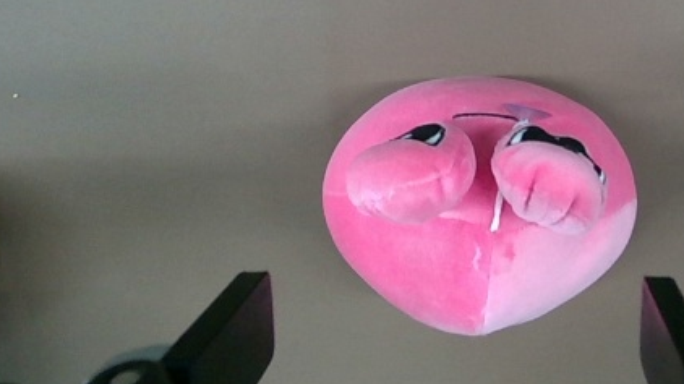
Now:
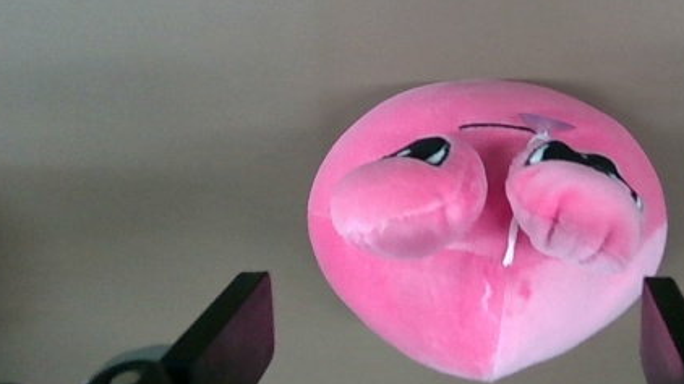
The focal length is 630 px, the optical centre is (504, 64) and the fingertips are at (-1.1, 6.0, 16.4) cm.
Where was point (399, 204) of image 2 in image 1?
[403, 176]
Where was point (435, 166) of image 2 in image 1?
[432, 146]
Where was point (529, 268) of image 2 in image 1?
[512, 233]
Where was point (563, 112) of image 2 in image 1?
[543, 103]
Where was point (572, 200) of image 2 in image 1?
[545, 172]
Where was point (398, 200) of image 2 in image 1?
[402, 173]
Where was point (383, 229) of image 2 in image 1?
[390, 196]
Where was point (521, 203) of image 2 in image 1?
[503, 176]
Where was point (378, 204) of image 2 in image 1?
[386, 176]
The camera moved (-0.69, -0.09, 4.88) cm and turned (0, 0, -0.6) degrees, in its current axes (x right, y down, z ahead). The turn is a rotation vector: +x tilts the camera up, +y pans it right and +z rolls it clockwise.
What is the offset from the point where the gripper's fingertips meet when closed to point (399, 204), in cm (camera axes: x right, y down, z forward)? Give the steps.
Match in image 1: (403, 176)
Lens distortion: small
Corrected for the turn = (403, 176) rotated by (0, 0, 0.6) degrees = (402, 175)
Shift in y = 175 - 204 = -29 px
Pixels from centre = 175 - 64 = 111 px
Depth = (focal length * move down - pixels from centre * move ahead) / shift = (630 * (-0.09) - 111 * 4.88) / (-29) = (-56.7 - 541.68) / (-29) = -598.38 / (-29) = 20.6 cm
Right of the camera = (x - centre x) * depth / focal length = (399 - 504) * 20.6 / 630 = -3.4 cm
Down from the camera = (y - centre y) * depth / focal length = (204 - 64) * 20.6 / 630 = 4.6 cm
From the fingertips = (right, down, depth) - fingertips = (-3.4, 4.6, 20.6) - (-1.1, 6.0, 16.4) = (-2.3, -1.4, 4.2) cm
Between the fingers? no
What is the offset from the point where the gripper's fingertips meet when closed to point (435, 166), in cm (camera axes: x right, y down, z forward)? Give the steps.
Match in image 1: (432, 146)
Lens distortion: small
Corrected for the turn = (432, 146) rotated by (0, 0, 0.6) degrees = (431, 145)
Shift in y = 145 - 166 = -21 px
Pixels from centre = 145 - 64 = 81 px
Depth = (focal length * move down - pixels from centre * move ahead) / shift = (630 * (-0.09) - 81 * 4.88) / (-21) = (-56.7 - 395.28) / (-21) = -451.98 / (-21) = 21.5 cm
Right of the camera = (x - centre x) * depth / focal length = (435 - 504) * 21.5 / 630 = -2.4 cm
Down from the camera = (y - centre y) * depth / focal length = (166 - 64) * 21.5 / 630 = 3.5 cm
From the fingertips = (right, down, depth) - fingertips = (-2.4, 3.5, 21.5) - (-1.1, 6.0, 16.4) = (-1.3, -2.5, 5.1) cm
Between the fingers? no
